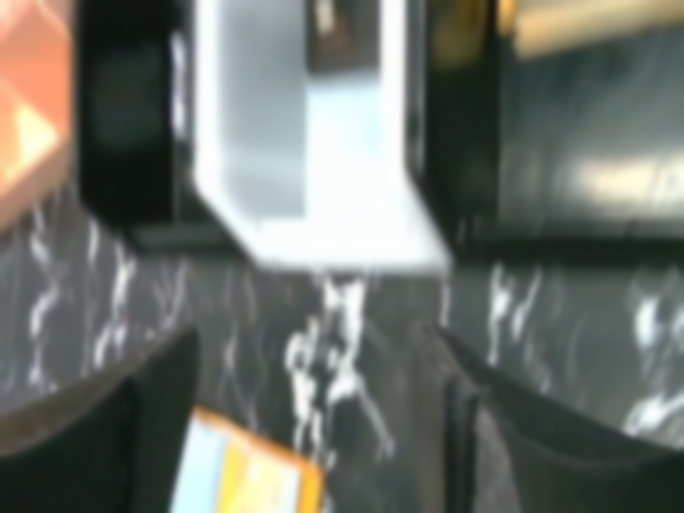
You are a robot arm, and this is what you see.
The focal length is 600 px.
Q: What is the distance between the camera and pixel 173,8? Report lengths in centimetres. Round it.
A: 39 cm
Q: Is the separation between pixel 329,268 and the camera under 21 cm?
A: No
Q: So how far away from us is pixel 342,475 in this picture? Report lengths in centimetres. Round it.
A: 35 cm
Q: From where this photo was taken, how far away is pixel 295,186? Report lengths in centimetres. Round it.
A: 35 cm
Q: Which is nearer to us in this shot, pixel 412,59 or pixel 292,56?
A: Pixel 412,59
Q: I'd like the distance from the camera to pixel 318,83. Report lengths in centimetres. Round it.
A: 35 cm
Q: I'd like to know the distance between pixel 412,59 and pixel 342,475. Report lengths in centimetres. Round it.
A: 24 cm
